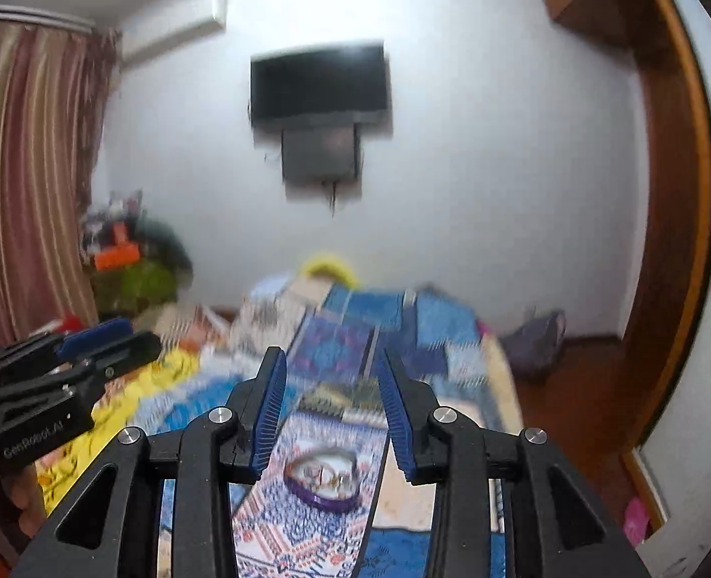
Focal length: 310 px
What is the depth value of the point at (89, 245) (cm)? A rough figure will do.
Close to 138 cm.

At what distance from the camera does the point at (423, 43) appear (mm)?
Depth: 1244 mm.

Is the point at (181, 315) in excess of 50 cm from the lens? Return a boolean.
True

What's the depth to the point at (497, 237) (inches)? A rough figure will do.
The camera is 62 in from the point at (497, 237).

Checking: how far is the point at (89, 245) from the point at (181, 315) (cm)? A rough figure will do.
Roughly 97 cm.

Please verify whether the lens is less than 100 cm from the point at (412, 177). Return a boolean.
False

